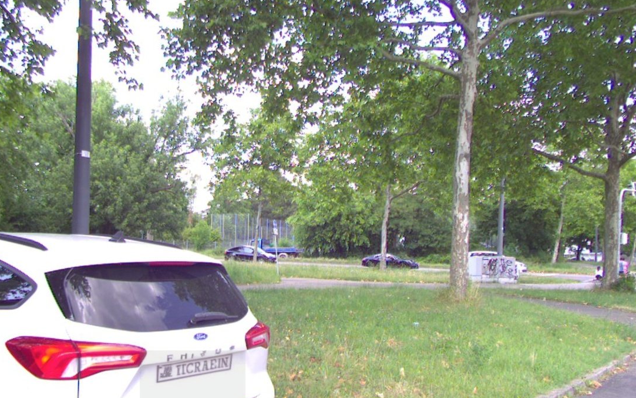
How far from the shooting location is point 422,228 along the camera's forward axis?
65342 mm

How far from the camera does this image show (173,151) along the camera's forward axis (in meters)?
26.7

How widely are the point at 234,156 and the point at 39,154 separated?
2115cm

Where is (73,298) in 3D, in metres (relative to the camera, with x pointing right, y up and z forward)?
(-1.19, -0.46, 2.67)

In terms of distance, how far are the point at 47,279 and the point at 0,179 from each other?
62.4 ft

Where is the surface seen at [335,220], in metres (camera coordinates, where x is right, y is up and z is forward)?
(1.73, -2.33, 64.96)

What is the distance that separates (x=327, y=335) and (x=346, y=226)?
56.2m

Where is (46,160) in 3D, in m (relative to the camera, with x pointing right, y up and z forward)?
(-12.66, 1.80, 25.94)

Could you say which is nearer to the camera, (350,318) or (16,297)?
(16,297)

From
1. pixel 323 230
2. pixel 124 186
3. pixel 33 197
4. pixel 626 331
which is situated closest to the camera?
pixel 626 331

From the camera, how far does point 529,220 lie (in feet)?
224

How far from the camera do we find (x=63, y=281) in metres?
2.69

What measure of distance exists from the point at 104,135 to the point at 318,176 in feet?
44.6

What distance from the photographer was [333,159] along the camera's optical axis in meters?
37.7

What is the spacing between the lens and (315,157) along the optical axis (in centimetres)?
3729

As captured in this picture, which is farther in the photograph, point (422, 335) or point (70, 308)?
point (422, 335)

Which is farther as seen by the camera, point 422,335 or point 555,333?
point 555,333

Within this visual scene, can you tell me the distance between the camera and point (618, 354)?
8.66m

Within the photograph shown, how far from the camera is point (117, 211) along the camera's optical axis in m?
23.6

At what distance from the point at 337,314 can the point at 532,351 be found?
310cm

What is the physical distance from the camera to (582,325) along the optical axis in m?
10.9

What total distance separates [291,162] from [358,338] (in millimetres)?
36826

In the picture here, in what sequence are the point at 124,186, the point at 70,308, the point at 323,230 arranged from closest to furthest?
the point at 70,308, the point at 124,186, the point at 323,230
